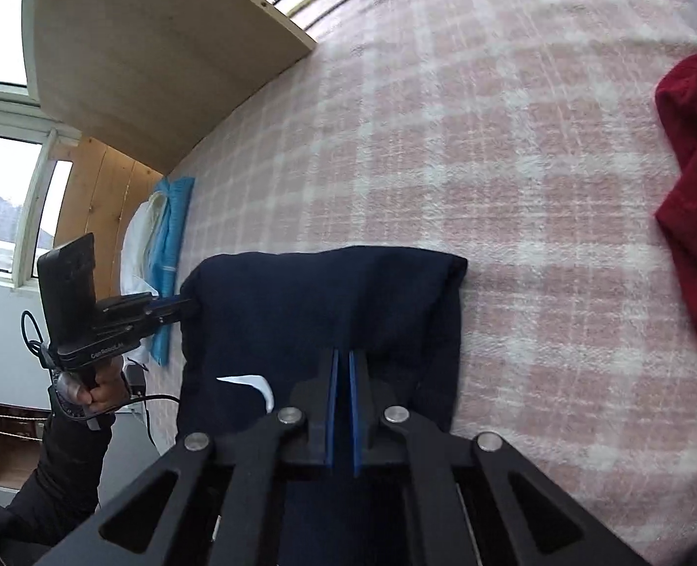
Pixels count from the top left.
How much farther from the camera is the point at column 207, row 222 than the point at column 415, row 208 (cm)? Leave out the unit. 20.4
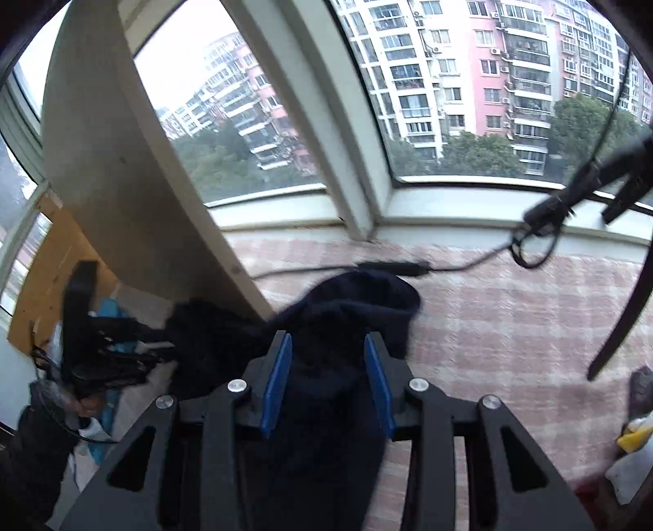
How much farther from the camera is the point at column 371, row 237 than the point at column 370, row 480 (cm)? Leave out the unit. 12.0
